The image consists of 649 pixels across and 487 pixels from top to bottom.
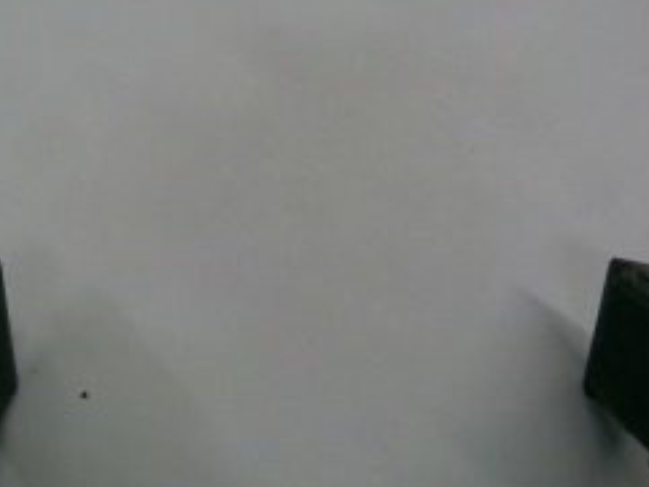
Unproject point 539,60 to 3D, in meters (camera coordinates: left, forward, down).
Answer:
(-0.046, 0.134, -0.040)

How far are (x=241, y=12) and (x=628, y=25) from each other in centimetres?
8.8

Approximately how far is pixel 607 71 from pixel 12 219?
0.127 metres

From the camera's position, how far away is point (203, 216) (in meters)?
0.107

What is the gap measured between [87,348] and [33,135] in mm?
47

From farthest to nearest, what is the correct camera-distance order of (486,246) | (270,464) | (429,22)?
(429,22) > (486,246) > (270,464)

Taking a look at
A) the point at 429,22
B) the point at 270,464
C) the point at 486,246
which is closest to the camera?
the point at 270,464

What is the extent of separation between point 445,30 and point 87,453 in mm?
113

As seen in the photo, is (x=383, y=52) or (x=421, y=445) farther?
(x=383, y=52)

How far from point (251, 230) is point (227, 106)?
0.029 m

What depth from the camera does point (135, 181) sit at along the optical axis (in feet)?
0.357

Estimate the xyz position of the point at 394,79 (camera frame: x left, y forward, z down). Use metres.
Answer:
(-0.014, 0.127, -0.035)

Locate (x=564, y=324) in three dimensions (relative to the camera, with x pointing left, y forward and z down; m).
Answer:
(-0.041, 0.107, 0.014)

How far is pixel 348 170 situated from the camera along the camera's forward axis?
0.379 feet

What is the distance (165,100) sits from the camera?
11.8cm

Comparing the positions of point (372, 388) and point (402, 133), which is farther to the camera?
point (402, 133)

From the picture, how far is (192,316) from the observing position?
0.323ft

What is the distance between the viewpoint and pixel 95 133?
0.113 meters

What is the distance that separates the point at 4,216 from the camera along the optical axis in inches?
4.02

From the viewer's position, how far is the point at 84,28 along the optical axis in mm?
124

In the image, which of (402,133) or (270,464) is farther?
(402,133)

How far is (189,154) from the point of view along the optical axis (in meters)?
0.113

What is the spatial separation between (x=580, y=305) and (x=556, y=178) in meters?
0.026
